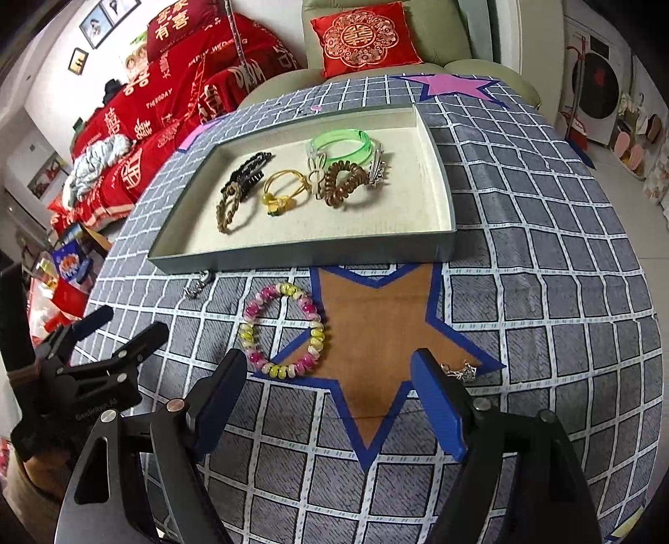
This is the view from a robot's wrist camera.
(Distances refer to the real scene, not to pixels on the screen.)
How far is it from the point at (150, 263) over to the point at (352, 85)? Around 0.483 meters, point to point.
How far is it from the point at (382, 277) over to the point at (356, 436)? Around 0.111 meters, point to point.
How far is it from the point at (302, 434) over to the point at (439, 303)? Around 0.126 meters, point to point.
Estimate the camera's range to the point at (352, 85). Around 0.398 meters.
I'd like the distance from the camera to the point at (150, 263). The camera is 0.284 meters from the point at (150, 263).
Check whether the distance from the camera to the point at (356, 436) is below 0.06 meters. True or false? false
